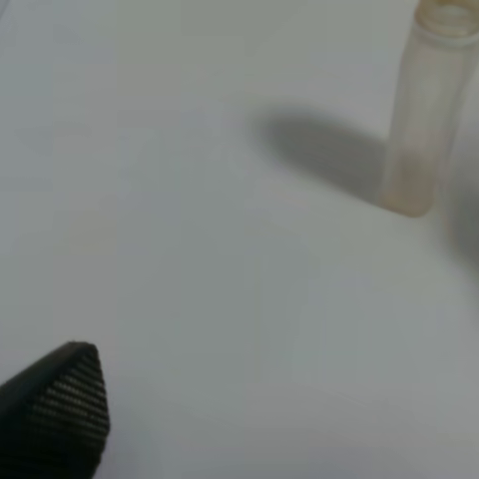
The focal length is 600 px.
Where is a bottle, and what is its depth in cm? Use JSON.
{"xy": [444, 44], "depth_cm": 34.1}
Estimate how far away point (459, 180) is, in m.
0.470
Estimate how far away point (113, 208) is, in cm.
43.2
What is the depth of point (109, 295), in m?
0.386
